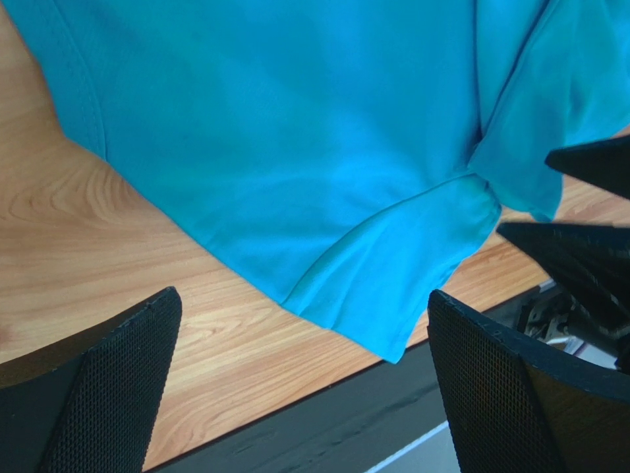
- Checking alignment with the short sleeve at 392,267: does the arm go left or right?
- right
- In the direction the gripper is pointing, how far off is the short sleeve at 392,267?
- about 8.8 cm
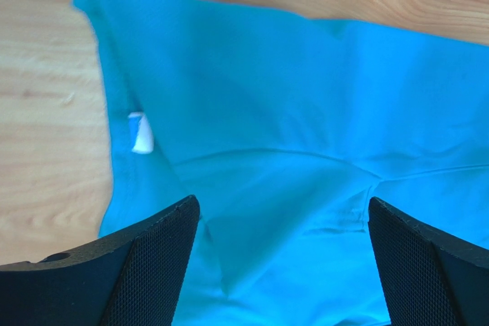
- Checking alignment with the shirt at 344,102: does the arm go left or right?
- right
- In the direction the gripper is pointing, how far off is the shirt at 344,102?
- about 10.5 cm
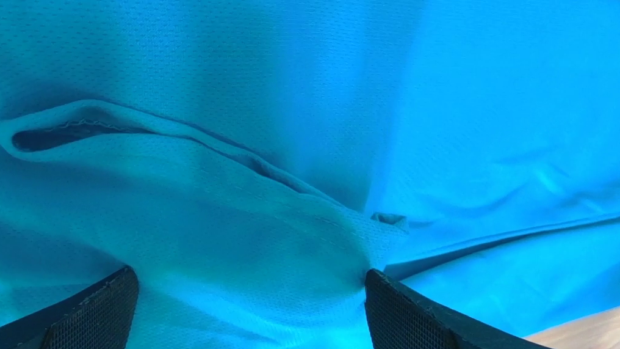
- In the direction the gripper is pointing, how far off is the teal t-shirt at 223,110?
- about 3.2 cm
